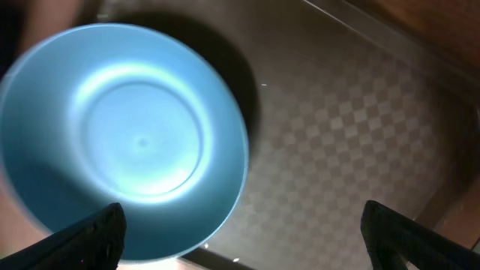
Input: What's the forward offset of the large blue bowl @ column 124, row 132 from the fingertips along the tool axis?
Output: approx. 14.5 centimetres
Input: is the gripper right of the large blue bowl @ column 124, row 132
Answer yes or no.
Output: yes
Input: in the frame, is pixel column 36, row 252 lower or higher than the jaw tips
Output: lower
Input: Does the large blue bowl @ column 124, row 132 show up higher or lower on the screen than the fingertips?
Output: higher
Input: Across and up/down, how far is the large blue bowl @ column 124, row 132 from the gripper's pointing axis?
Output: left 11.3 centimetres, then down 2.7 centimetres
